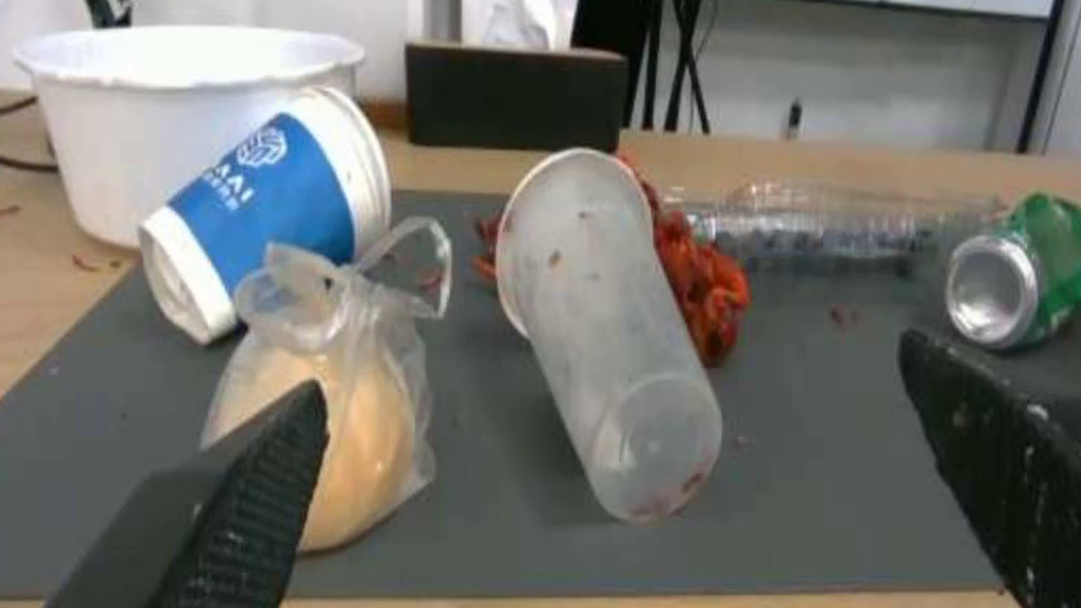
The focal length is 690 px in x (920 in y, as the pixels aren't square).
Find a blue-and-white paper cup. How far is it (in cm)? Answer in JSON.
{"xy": [303, 182], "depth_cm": 39.2}
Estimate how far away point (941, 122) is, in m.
3.00
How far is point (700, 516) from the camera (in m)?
0.29
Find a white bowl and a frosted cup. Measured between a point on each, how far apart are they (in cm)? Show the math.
White bowl: at (142, 104), depth ≈ 40.4 cm
Frosted cup: at (585, 292), depth ≈ 29.9 cm
Difference across the image ≈ 26.9 cm
Depth difference = 40.4 − 29.9 = 10.5 cm
Total distance = √(difference across the image² + depth difference²) = √(26.9² + 10.5²) = 28.9 cm
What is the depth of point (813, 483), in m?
0.31
